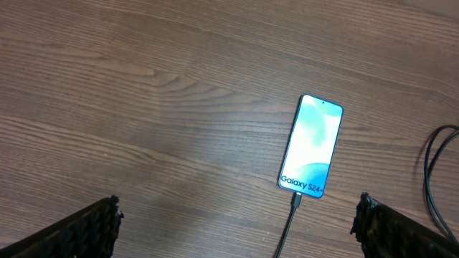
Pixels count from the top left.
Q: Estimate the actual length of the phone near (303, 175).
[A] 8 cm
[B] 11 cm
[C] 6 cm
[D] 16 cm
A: [D] 16 cm
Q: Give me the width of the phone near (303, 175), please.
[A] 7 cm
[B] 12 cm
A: [A] 7 cm
